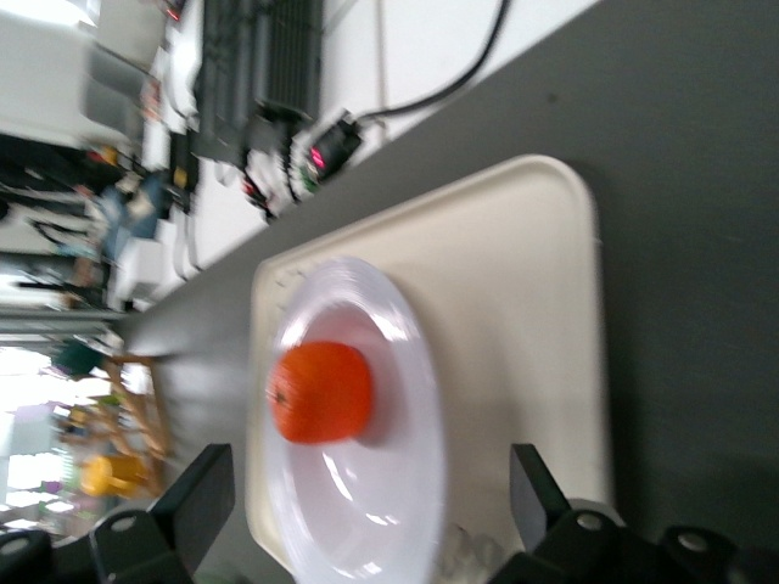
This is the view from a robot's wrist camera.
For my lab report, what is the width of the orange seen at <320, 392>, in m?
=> 0.067
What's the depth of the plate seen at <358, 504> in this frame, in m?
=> 0.327
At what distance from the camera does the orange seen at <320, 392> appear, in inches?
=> 11.2
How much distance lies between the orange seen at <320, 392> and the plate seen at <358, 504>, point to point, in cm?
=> 9.9
